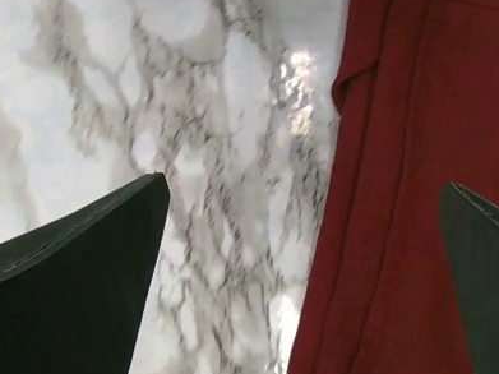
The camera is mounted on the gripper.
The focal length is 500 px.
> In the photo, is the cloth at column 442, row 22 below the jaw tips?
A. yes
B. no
B
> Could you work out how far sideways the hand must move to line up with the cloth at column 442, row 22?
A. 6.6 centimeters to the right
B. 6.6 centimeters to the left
A
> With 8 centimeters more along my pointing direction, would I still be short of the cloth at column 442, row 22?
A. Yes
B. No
A
